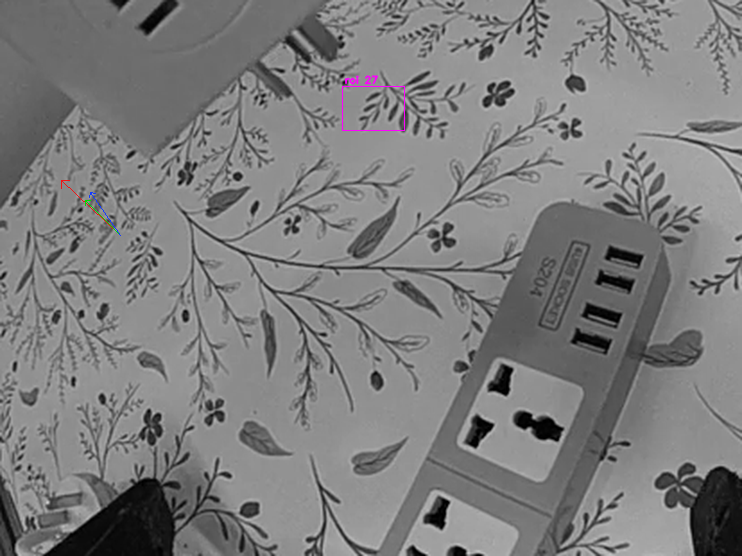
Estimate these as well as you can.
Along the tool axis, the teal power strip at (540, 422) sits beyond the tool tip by 7.5 centimeters.
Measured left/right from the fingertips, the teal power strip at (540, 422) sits 3.6 centimeters right.
